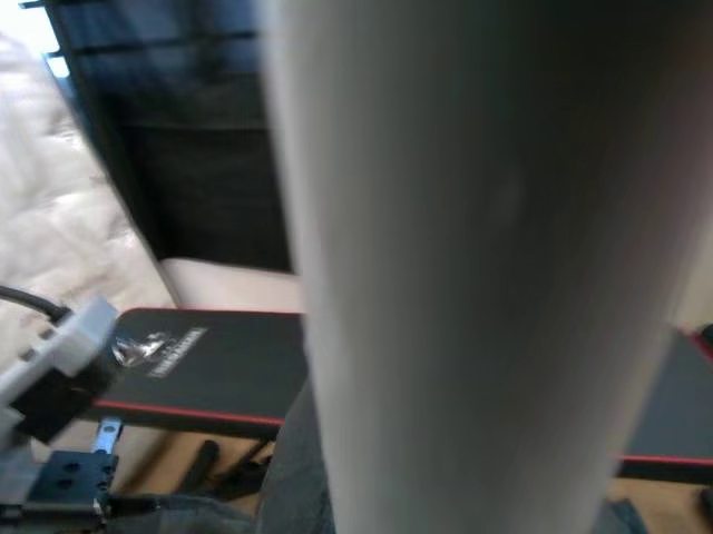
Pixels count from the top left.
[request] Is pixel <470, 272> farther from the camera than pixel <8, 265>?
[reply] Nope.
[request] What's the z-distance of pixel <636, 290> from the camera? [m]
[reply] 0.054
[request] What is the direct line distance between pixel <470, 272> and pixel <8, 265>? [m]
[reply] 1.090
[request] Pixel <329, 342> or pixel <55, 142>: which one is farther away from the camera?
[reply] pixel <55, 142>
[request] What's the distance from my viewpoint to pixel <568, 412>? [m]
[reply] 0.061
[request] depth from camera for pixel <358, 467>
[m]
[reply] 0.080
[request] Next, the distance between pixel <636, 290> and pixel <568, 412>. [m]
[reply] 0.019
